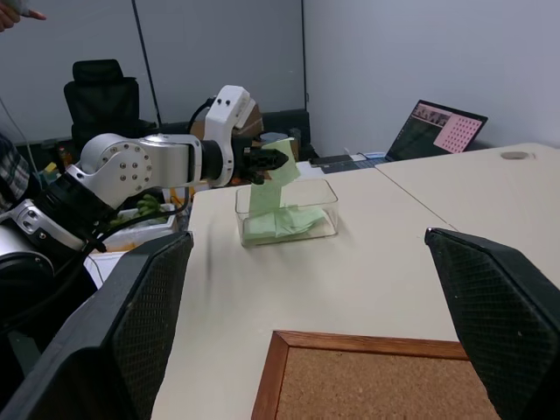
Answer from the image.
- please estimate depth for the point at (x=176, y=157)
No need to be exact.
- 0.38 m.
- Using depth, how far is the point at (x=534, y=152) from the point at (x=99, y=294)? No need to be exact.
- 0.91 m.
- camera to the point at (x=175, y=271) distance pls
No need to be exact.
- 0.09 m.
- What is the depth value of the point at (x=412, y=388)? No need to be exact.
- 0.26 m.
